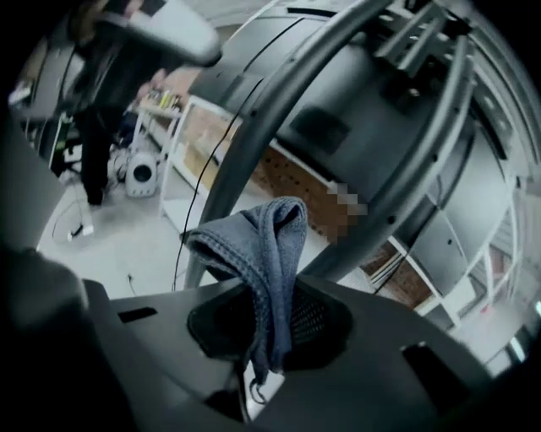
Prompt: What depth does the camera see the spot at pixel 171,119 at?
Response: 1.38 m

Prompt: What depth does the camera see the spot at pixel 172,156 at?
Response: 0.75 m

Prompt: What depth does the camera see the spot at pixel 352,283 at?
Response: 0.73 m

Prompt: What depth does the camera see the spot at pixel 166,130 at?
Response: 1.60 m

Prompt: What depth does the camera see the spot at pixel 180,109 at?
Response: 1.48 m

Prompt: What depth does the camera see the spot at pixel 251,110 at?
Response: 0.16 m

